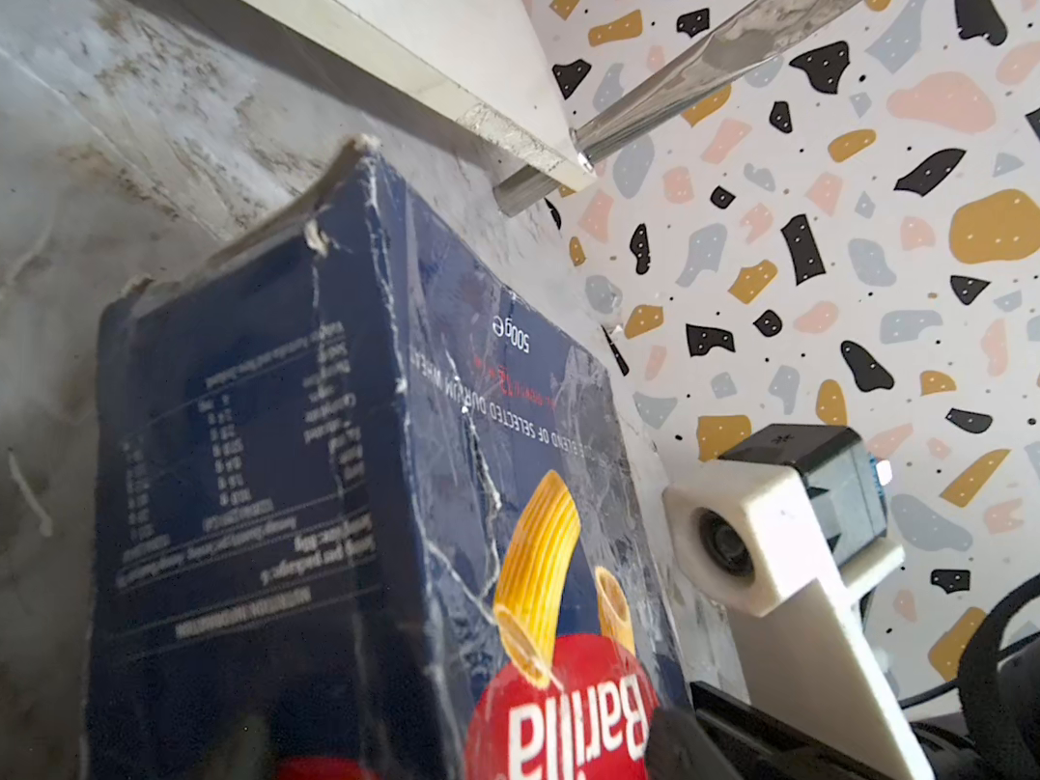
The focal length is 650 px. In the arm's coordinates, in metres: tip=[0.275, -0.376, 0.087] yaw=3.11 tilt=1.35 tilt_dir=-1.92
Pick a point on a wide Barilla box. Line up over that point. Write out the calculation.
Wide Barilla box: pixel (374, 568)
Spot straight below the gripper: (462, 763)
Error right in the image ≈ -0.028 m
Error up in the image ≈ 0.014 m
Image right, in the arm's axes = (cos(yaw), sin(yaw)) = (cos(3.11), sin(3.11)) = (-1.000, 0.032)
Image up, in the arm's axes = (-sin(yaw), cos(yaw)) = (-0.032, -1.000)
Move = error right × image right + error up × image up = -0.028 × (-1.000, 0.032) + 0.014 × (-0.032, -1.000) = (0.028, -0.015) m
Target = tip + move = (0.275, -0.376) + (0.028, -0.015) = (0.303, -0.391) m
Distance to move = √(0.028² + (-0.015)²) = 0.032 m
Already lined up (within 0.02 m)? 0.032 ≥ 0.02, so no
